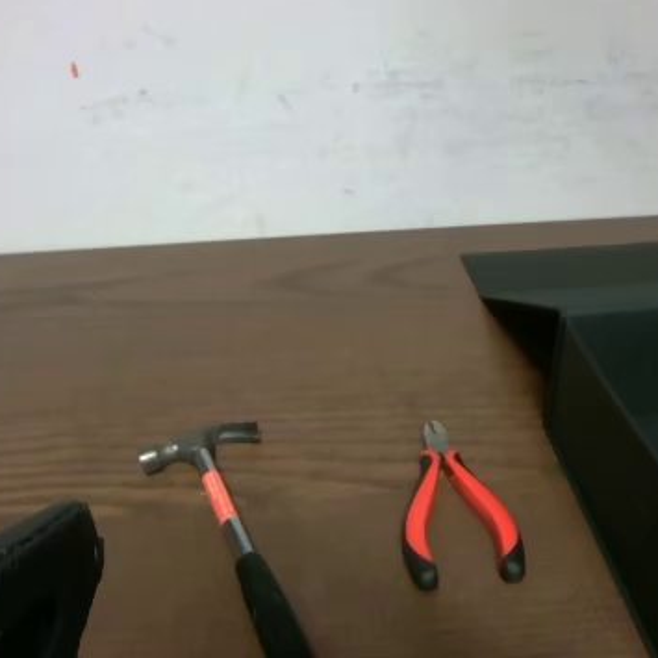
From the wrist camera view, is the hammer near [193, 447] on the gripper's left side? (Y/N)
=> Y
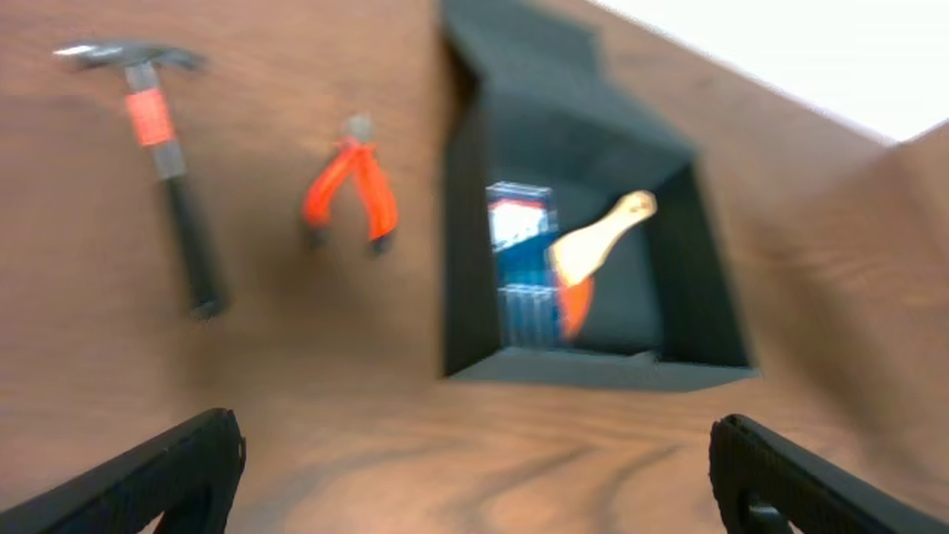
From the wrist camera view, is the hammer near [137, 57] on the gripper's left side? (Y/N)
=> Y
